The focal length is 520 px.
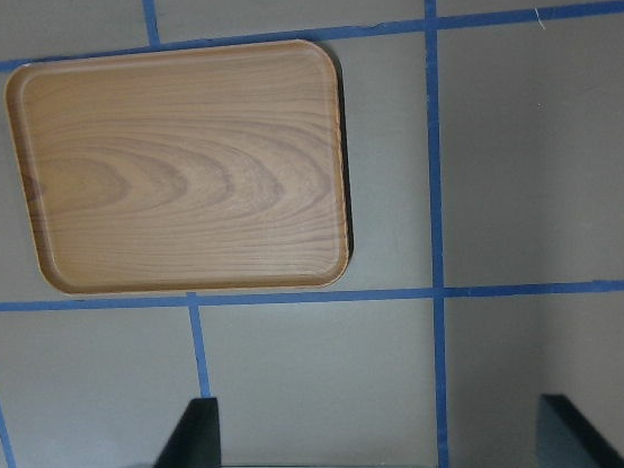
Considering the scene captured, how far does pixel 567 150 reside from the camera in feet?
1.434

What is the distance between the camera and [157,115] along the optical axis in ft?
1.568

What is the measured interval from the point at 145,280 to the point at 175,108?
171 mm

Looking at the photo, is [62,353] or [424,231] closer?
[424,231]

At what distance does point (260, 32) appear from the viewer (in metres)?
0.447

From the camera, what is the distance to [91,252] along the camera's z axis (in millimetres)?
524

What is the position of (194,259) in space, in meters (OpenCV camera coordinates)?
(-0.113, 0.025, 0.511)

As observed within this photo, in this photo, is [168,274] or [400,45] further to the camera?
[168,274]

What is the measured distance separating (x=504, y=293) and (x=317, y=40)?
0.928ft

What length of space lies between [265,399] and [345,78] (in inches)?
12.88

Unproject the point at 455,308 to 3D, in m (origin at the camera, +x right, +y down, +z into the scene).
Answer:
(0.135, 0.070, 0.488)

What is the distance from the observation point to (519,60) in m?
0.424

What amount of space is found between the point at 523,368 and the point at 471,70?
0.281 metres

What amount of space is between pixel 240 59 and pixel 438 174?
0.200 metres

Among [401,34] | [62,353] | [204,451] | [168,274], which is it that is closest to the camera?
[204,451]

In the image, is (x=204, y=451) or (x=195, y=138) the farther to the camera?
(x=195, y=138)

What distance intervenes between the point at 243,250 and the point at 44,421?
0.307 meters

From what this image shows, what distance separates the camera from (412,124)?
0.449m

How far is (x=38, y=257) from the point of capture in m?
0.525

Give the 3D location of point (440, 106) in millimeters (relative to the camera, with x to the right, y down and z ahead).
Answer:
(111, -109, 442)

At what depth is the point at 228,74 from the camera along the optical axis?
0.459 metres

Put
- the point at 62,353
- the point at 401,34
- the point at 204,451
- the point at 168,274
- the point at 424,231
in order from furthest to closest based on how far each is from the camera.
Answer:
the point at 62,353
the point at 168,274
the point at 424,231
the point at 401,34
the point at 204,451

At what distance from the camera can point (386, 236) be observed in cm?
47.9
